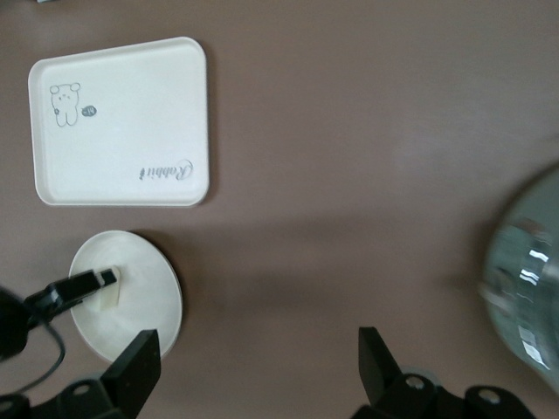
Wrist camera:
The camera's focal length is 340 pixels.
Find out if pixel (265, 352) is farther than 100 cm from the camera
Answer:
No.
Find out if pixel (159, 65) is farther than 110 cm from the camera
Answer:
No.
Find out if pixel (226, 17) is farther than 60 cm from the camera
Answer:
No.
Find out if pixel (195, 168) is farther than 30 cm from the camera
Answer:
Yes.
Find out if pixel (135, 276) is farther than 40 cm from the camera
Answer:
Yes.
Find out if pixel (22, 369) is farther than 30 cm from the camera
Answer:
Yes.
